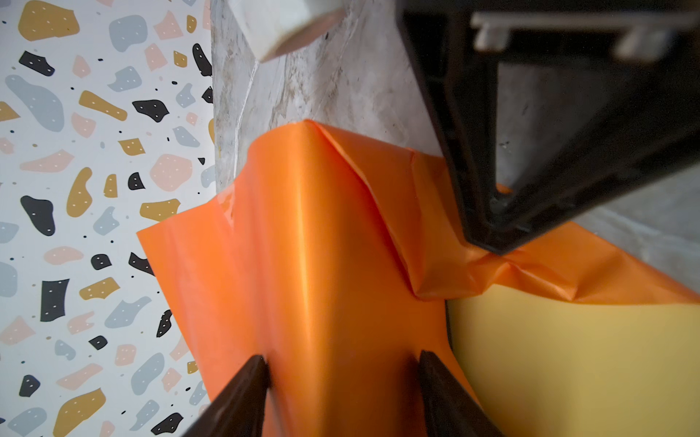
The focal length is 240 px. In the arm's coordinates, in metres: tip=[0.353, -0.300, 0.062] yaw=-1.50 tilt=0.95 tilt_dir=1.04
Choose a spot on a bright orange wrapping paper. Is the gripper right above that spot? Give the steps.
Bright orange wrapping paper: pixel (295, 269)
Going straight down, the gripper lands at: (346, 366)
Gap right in the picture ≈ 0.015 m (measured parallel to the ground, though from here the point appears left of the landing spot)
Gap up in the picture ≈ 0.040 m
Picture right, in the arm's axes = (cos(yaw), sin(yaw)) = (cos(-1.50), sin(-1.50)) = (0.071, -0.997)
Picture up, in the arm's axes = (-sin(yaw), cos(yaw)) = (0.997, 0.071)
Move = gap right × picture right + gap up × picture up = 0.015 × (0.071, -0.997) + 0.040 × (0.997, 0.071) = (0.041, -0.012) m
Goal = tip + move = (0.353, -0.300) + (0.041, -0.012) = (0.394, -0.312) m
Length of the move = √(0.041² + (-0.012)²) = 0.043 m
Lined up (within 0.02 m)? 0.043 ≥ 0.02, so no
